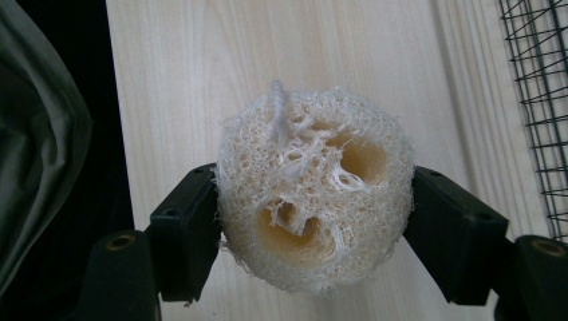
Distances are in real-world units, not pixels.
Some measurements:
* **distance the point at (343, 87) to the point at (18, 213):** 0.307 m.
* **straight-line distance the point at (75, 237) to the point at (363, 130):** 0.319 m.
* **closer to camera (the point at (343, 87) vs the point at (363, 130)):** The point at (363, 130).
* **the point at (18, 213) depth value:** 0.265 m.
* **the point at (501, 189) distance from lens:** 0.169 m.
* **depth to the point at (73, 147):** 0.278 m.
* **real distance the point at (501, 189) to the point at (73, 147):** 0.349 m.
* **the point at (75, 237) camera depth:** 0.282 m.
